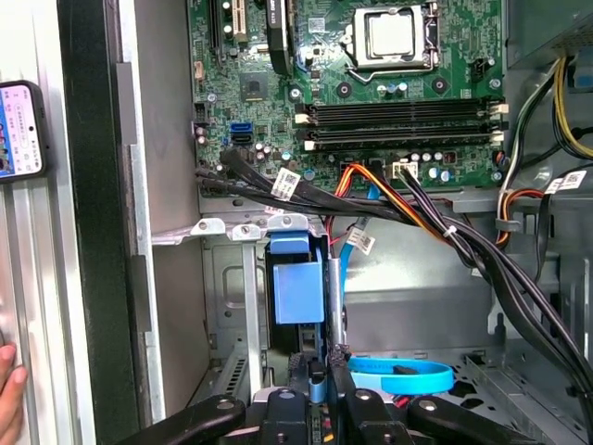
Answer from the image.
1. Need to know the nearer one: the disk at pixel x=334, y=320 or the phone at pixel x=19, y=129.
The disk.
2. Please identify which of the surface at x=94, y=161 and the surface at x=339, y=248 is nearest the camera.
The surface at x=94, y=161.
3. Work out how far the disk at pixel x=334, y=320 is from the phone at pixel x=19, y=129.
30.6 centimeters.
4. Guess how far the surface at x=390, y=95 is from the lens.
28.8 centimeters.
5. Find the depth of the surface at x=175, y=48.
26.3 centimeters.
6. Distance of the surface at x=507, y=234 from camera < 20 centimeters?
No.
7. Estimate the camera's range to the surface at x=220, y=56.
28.9 centimeters.
